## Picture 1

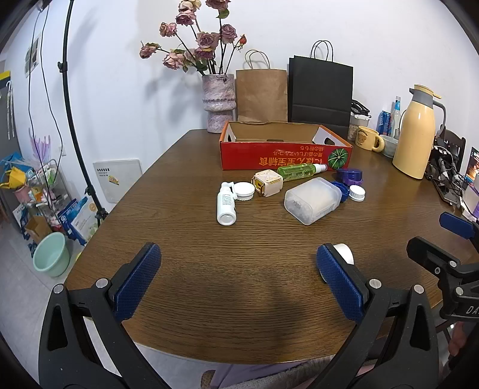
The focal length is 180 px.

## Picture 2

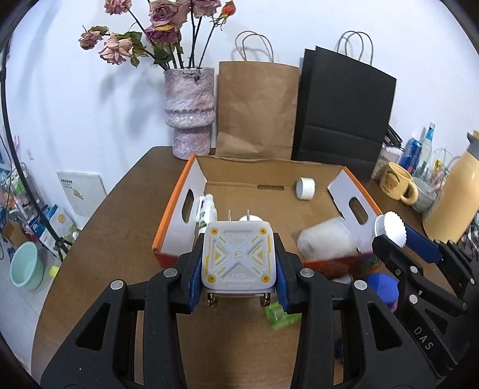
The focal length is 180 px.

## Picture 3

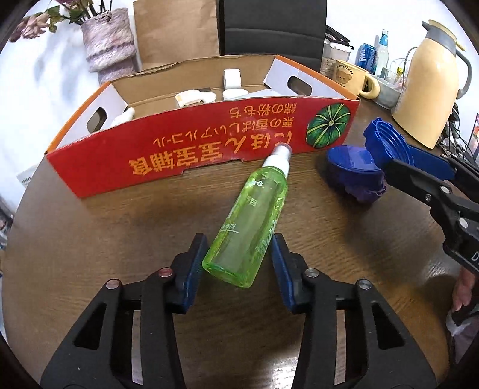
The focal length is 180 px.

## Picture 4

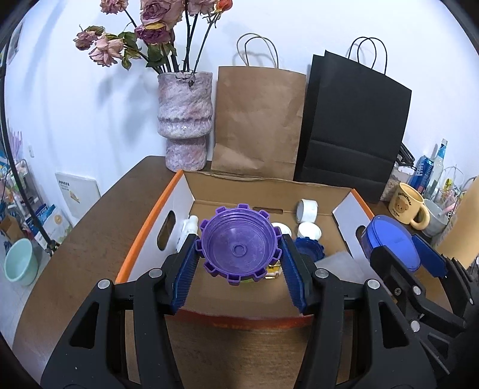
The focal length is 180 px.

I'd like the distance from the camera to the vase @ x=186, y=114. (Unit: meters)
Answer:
0.342 metres.
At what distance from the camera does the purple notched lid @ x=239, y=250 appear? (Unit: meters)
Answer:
0.120 metres.
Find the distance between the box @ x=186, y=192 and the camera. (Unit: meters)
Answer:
0.306 metres.
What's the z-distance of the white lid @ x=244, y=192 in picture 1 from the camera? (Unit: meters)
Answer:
0.326 metres.
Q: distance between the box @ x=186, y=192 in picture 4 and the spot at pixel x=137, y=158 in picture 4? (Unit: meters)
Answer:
0.367 metres.
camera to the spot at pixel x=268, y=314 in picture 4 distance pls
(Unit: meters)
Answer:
0.180 metres.
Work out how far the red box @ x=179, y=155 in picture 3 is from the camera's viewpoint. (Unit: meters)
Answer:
0.152 metres.
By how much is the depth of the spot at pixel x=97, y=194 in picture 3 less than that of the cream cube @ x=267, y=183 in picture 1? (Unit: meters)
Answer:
0.167 metres.
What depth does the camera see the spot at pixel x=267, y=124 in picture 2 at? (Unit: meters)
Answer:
0.440 metres.
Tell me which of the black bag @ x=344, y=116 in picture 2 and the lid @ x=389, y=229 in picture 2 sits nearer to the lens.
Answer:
The lid.
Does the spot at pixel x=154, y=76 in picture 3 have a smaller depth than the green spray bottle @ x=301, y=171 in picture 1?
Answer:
Yes.
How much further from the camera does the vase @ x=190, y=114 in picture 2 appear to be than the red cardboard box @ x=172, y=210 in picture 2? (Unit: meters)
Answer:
0.161 metres.
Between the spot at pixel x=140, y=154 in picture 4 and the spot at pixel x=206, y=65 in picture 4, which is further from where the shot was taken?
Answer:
The spot at pixel x=140, y=154 in picture 4.
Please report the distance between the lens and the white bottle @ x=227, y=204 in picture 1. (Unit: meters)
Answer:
0.279 metres.
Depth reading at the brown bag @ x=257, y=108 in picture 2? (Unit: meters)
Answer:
0.425 metres.
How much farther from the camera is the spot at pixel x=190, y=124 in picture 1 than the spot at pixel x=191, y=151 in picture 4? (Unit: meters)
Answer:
0.389 metres.
